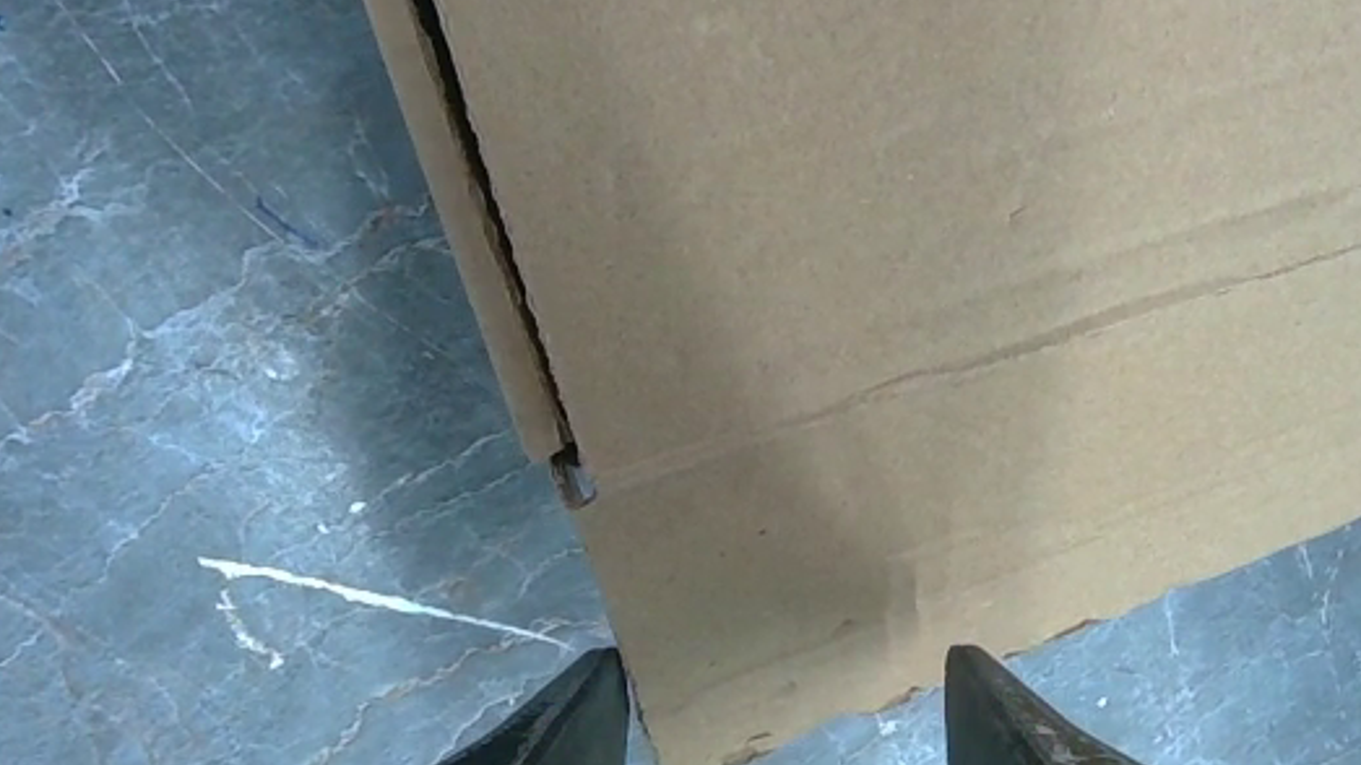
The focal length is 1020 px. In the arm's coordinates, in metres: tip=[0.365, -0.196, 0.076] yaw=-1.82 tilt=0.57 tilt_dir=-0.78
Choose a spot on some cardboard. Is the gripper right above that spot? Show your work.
Cardboard: at (1000, 274)
Spot straight below the gripper: (772, 665)
Gap right in the image: about 0.023 m
Gap up in the image: about 0.057 m
Image right, in the arm's axes = (cos(yaw), sin(yaw)) = (cos(-1.82), sin(-1.82)) = (-0.247, -0.969)
Image up, in the arm's axes = (-sin(yaw), cos(yaw)) = (0.969, -0.247)
Move = gap right * image right + gap up * image up = 0.023 * (-0.247, -0.969) + 0.057 * (0.969, -0.247) = (0.050, -0.036) m
New position = tip + move = (0.365, -0.196) + (0.050, -0.036) = (0.415, -0.232) m
Distance to move = sqrt(0.050^2 + (-0.036)^2) = 0.062 m
Lined up (within 0.02 m)? 0.062 >= 0.02, so no
